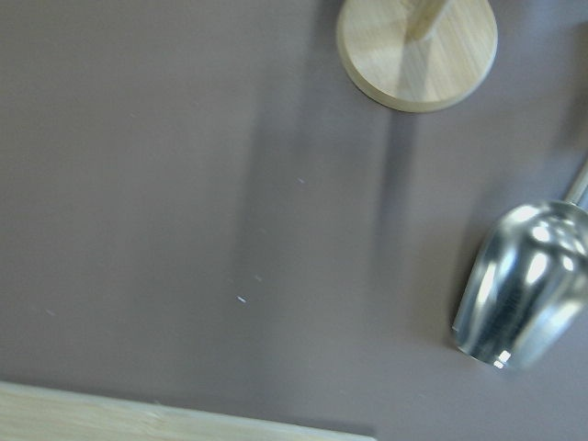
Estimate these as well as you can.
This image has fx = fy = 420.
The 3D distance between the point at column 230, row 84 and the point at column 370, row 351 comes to 27.4 centimeters.
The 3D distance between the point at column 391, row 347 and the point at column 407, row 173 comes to 15.6 centimeters.
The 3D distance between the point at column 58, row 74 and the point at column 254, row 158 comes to 20.4 centimeters.
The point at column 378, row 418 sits 36.1 centimeters from the camera.
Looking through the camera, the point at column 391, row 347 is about 36.8 centimeters away.
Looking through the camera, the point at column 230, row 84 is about 39.9 centimeters away.
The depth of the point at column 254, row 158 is 39.0 centimeters.
